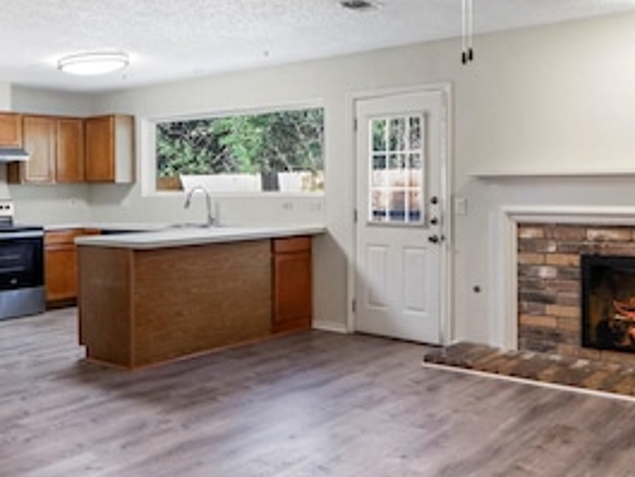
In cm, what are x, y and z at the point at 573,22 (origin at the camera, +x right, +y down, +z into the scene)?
(181, -157, 554)

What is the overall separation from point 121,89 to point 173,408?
5.04m

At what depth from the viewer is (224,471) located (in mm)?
3325

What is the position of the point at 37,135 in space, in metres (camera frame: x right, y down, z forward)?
(-3.14, -1.15, 7.69)

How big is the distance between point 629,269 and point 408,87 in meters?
2.17

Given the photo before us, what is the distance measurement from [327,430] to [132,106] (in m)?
5.35

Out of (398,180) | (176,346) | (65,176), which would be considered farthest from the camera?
(65,176)

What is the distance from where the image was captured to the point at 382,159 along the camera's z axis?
6450 mm

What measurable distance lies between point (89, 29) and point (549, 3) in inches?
125

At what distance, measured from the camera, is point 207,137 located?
8.24 m

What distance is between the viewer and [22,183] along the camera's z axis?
304 inches

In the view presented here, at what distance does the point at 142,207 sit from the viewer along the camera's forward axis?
26.8 ft

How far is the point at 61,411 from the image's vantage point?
4109 mm

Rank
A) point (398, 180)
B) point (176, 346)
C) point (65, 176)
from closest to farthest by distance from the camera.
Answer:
point (176, 346), point (398, 180), point (65, 176)

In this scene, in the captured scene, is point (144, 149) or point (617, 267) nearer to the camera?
point (617, 267)

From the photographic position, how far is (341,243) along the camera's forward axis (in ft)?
22.0

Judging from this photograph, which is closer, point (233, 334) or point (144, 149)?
point (233, 334)

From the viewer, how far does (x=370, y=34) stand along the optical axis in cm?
574

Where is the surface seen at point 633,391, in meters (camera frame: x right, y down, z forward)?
(1.88, 0.92, 4.80)

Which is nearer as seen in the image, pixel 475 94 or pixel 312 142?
pixel 475 94

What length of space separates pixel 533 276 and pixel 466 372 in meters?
1.03

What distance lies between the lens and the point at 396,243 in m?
6.39

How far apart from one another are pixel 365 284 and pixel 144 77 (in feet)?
10.3
